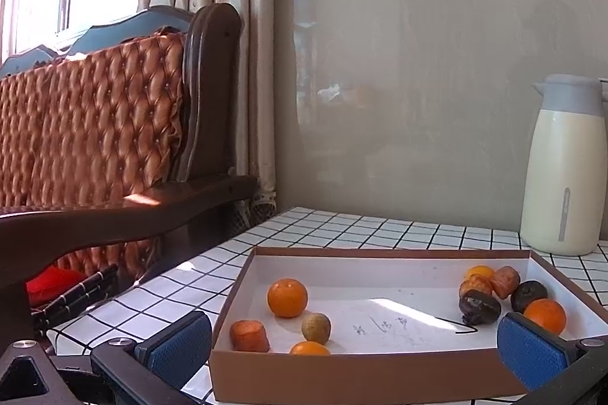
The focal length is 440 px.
[request] Consider two statements: the orange near 286,298 is to the right of the cream thermos jug near 568,162, and the orange near 286,298 is to the left of the cream thermos jug near 568,162. Which statement fails, the second claim or the first claim?
[reply] the first claim
[request] In this photo, which way should my eyes move to go from the cream thermos jug near 568,162 to the orange near 286,298, left or right?
[reply] left
